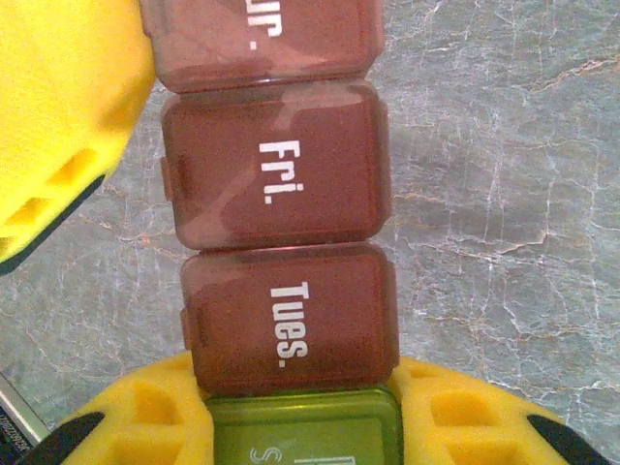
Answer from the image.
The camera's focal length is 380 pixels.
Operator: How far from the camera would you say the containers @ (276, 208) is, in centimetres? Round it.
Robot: 7 centimetres
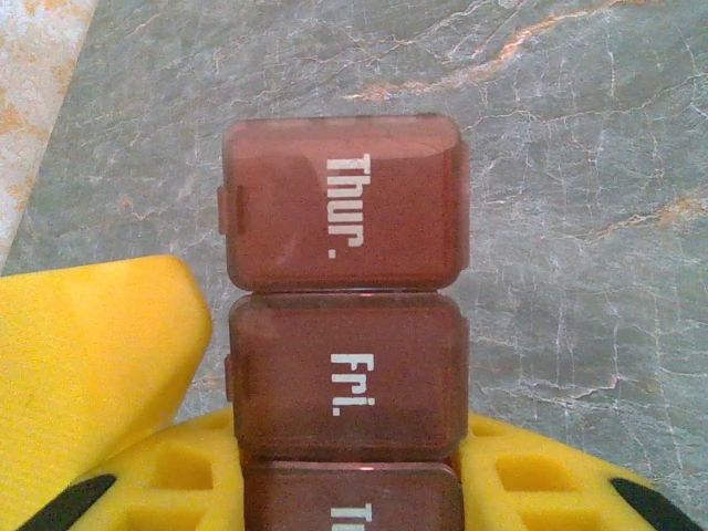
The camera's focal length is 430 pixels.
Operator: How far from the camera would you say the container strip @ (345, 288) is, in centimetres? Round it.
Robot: 7 centimetres
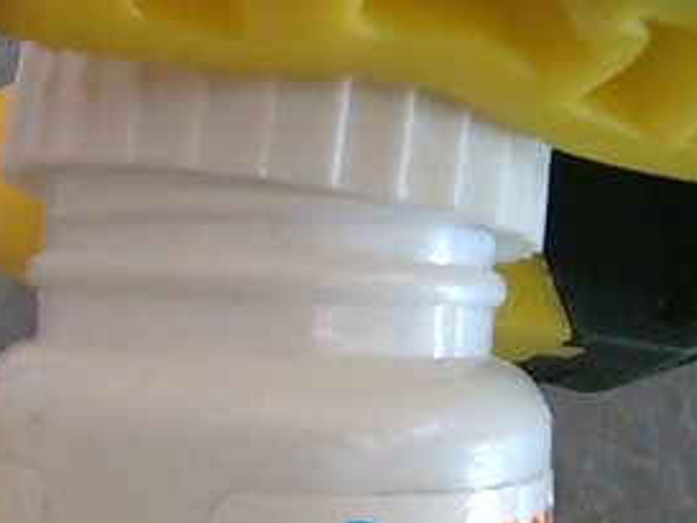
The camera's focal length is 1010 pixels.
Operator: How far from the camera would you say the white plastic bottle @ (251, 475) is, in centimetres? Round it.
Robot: 6 centimetres
